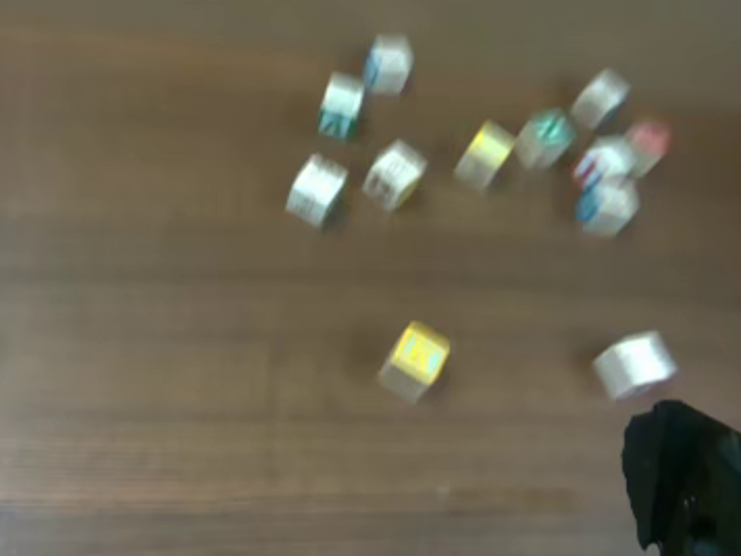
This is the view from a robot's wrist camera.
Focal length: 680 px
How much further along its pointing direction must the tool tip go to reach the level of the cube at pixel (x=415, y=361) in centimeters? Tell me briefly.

Still 26.2 cm.

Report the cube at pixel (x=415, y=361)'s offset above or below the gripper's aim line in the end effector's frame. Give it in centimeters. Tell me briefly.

Shift 20.3 cm down.

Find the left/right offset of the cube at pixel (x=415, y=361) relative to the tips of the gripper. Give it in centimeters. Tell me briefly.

Around 6.1 cm to the right.

